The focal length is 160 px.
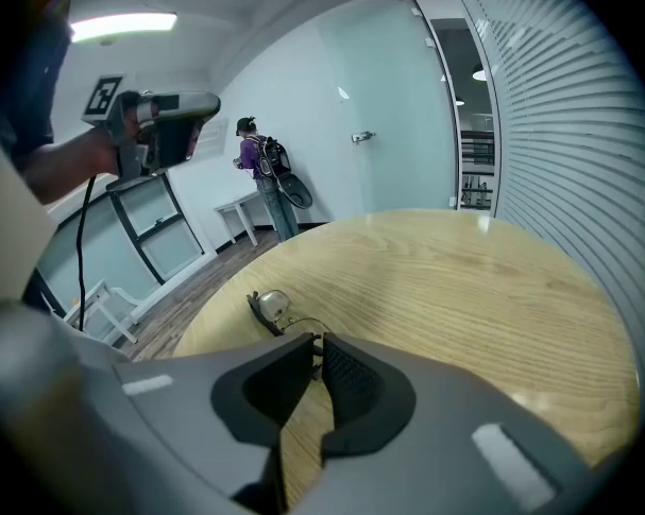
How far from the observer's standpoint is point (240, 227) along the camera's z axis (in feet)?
9.384

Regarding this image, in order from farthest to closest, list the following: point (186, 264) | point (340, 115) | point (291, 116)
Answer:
point (186, 264)
point (291, 116)
point (340, 115)

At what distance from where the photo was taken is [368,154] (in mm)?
1346

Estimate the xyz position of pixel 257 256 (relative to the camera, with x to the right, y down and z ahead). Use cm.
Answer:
(-85.4, -1.3, 203.1)

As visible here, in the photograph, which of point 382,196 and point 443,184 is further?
point 382,196

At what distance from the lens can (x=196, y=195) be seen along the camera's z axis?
2.150 meters

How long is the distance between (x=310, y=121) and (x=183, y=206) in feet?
7.539

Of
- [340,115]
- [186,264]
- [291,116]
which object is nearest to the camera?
[340,115]

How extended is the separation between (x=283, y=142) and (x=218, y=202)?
163.4 centimetres

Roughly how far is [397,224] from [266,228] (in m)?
2.851

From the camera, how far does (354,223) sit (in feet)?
1.115

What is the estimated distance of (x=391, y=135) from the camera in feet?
3.740

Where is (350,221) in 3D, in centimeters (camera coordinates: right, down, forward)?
(6.3, -8.2, 35.5)

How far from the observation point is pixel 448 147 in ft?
3.150

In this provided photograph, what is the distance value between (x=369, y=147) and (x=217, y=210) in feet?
8.452

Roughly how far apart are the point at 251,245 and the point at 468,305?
2631 millimetres

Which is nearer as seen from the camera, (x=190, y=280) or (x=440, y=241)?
(x=440, y=241)

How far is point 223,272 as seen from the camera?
1918mm

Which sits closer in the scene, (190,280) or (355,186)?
(355,186)

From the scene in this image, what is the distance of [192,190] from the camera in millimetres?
2086

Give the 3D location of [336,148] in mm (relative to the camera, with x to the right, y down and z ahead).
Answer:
(143, -1124, 1458)

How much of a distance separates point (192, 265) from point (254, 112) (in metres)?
2.529

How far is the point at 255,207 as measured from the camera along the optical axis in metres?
2.645
